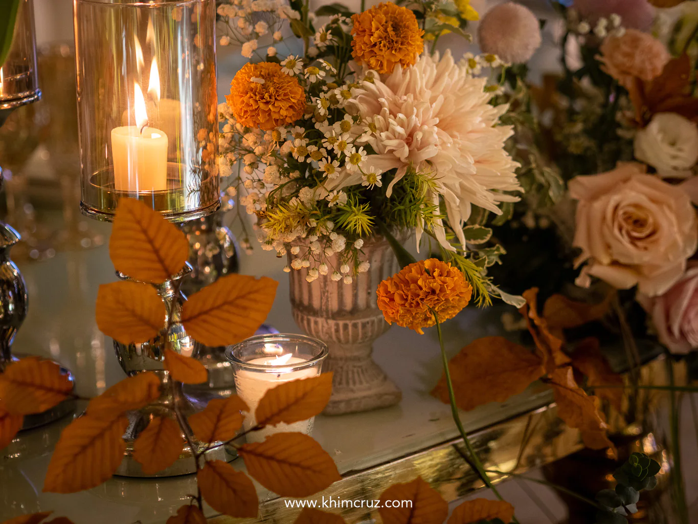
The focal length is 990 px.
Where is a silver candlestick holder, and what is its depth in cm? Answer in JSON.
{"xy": [168, 386], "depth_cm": 71.4}
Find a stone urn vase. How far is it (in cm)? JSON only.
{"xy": [348, 326], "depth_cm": 75.9}
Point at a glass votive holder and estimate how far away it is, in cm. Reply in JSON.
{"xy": [273, 372], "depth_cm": 68.4}
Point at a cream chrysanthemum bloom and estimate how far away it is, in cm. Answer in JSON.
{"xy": [441, 135], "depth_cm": 67.7}
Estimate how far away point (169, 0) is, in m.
0.655
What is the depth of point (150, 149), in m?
0.656
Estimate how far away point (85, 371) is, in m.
0.811
